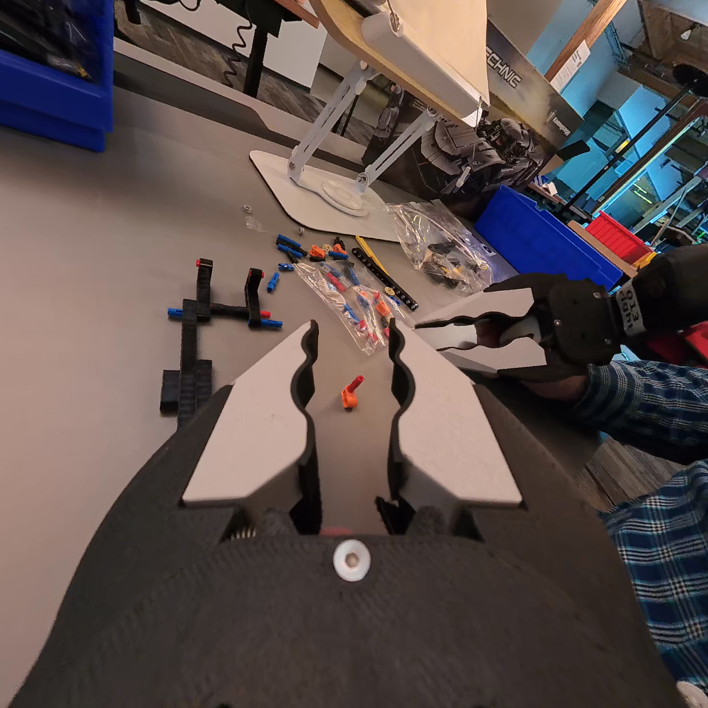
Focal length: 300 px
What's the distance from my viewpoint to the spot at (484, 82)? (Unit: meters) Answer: 0.390 meters from the camera.
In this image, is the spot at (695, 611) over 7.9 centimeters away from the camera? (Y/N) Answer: Y
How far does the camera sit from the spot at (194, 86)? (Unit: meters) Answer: Depth: 0.445 meters.
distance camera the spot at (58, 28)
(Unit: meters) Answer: That's 0.211 meters.
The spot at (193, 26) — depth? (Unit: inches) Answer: Looks like 122.8 inches.
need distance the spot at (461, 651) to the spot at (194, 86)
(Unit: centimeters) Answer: Somewhere around 65.1 centimeters.
